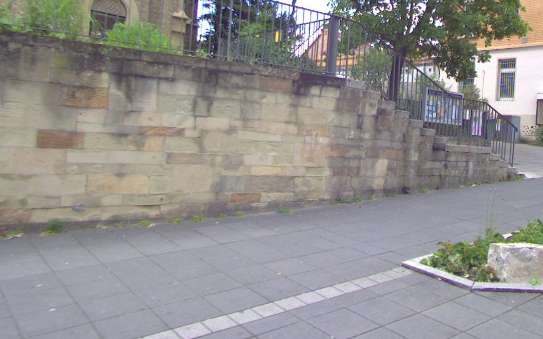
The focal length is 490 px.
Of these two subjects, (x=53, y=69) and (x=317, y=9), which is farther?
(x=317, y=9)

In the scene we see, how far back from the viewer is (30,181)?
586 centimetres

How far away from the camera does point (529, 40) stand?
21.7 m

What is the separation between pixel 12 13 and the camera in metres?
6.23

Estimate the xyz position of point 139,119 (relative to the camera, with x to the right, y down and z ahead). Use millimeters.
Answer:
(-1583, -597, 6239)

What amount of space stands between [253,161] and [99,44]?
240 centimetres

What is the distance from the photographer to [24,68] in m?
5.68

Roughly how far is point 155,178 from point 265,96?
1803mm

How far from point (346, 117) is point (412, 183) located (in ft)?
6.55

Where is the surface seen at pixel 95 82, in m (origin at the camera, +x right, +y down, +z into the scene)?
(-2.02, -0.98, 5.97)

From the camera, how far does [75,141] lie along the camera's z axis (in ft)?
19.6

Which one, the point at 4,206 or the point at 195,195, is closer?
the point at 4,206

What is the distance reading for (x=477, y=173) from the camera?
32.3 feet

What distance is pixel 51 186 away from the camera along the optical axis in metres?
5.93

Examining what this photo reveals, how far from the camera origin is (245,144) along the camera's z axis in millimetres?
6874

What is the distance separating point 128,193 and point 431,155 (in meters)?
5.43

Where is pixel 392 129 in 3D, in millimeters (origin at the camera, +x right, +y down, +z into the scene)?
(2092, -654, 8319)

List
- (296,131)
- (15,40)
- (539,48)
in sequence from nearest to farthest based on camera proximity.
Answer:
(15,40), (296,131), (539,48)

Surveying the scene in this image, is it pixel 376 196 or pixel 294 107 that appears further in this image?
pixel 376 196

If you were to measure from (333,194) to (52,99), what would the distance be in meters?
4.04

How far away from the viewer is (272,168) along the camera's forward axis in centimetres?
712

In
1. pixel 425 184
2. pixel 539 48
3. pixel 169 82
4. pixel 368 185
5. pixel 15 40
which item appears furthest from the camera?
pixel 539 48

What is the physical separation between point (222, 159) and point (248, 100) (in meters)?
0.85
